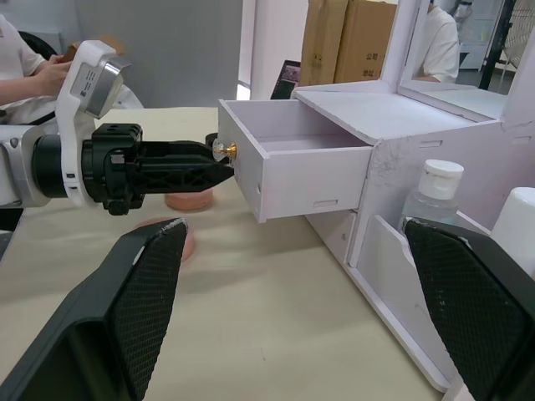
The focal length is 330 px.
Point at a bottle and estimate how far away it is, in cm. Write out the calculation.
Position in the image: (431, 200)
Edges: (410, 194), (457, 201)
Size in the image = √((457 − 410)² + (201 − 194)²) = 48 px
True size ≈ 2.9 cm
Distance from the camera = focal length × true size / size in the image = 330 × 2.9 / 48 = 19.9 cm
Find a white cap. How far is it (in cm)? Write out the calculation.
Position in the image: (440, 175)
Edges: (435, 198), (445, 161)
Size in the image = √((445 − 435)² + (198 − 161)²) = 38 px
True size ≈ 2.4 cm
Distance from the camera = focal length × true size / size in the image = 330 × 2.4 / 38 = 20.8 cm
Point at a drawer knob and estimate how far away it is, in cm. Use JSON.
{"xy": [221, 150], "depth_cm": 26.3}
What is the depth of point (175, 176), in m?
0.248
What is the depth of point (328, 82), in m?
0.628
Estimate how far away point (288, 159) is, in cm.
21.1
